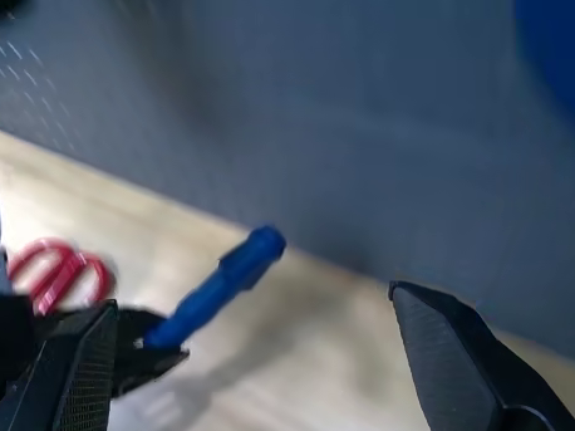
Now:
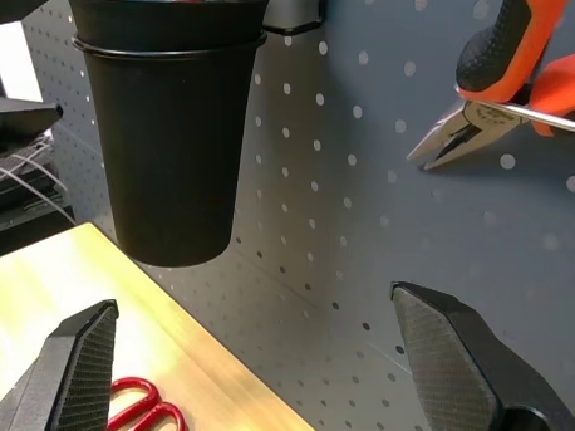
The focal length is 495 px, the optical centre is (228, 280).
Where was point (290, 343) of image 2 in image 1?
[183, 141]
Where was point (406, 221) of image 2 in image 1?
out of view
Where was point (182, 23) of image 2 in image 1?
out of view
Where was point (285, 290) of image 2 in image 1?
[153, 76]
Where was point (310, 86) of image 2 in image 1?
out of view
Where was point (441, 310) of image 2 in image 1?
on the gripper
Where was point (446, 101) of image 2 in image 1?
out of view
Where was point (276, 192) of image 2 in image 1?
out of view
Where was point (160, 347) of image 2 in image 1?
[62, 206]
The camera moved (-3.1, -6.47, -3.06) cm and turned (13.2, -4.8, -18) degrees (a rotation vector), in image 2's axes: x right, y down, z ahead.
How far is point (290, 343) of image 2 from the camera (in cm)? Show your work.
In image 1: (183, 141)
Lens distortion: small
Without the rotation = (183, 141) rotated by (-13.2, 4.8, 18) degrees = (251, 256)
Parallax in y = 256 − 343 = -87 px
Pixels from centre = 256 − 280 = -24 px
Depth = (focal length × move down − pixels from centre × move ahead) ÷ parallax = (495 × (-6.47) − (-24) × (-3.06)) ÷ (-87) = (-3202.65 − 73.44) ÷ (-87) = -3276.09 ÷ (-87) = 37.7 cm
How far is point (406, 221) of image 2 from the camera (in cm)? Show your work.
In image 1: out of view, so can't triangulate
Estimated depth ≈ 24.1 cm
